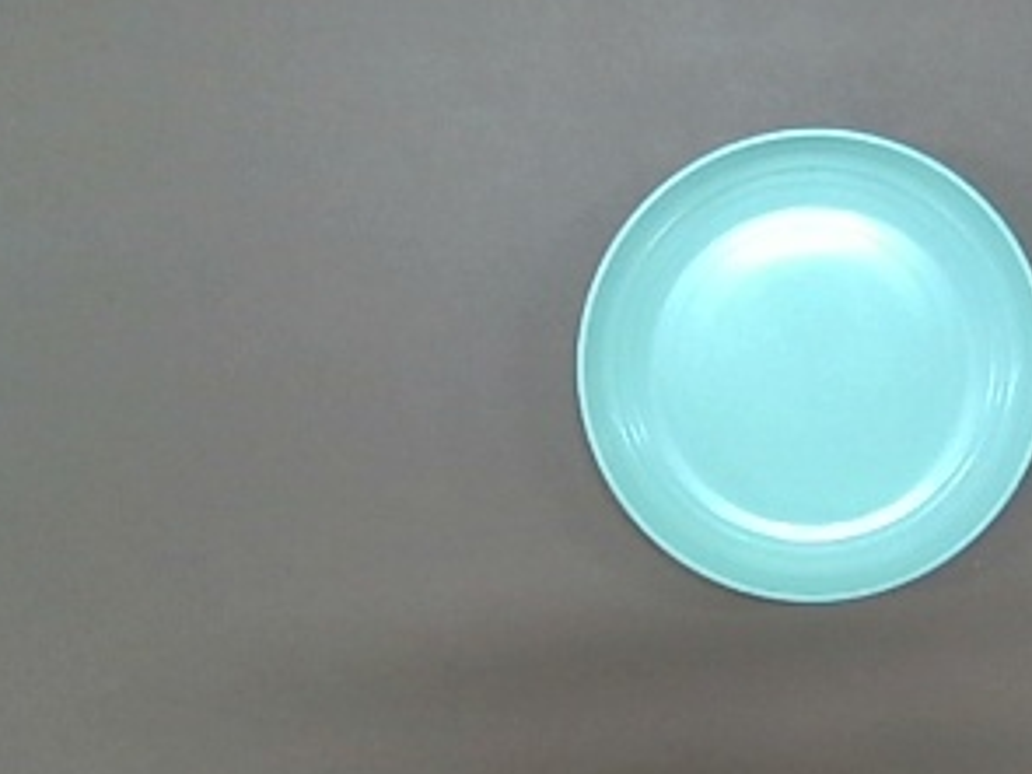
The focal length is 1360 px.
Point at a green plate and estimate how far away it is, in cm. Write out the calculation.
Pixel: (816, 337)
Opposite edges: (813, 131), (813, 600)
Apparent span = 600 - 131 = 469 px
True span: about 19.8 cm
Distance from the camera = focal length * true span / apparent span = 1360 * 19.8 / 469 = 57.4 cm
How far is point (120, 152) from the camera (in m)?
0.583
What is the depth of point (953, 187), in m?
0.558
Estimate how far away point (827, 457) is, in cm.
58.9
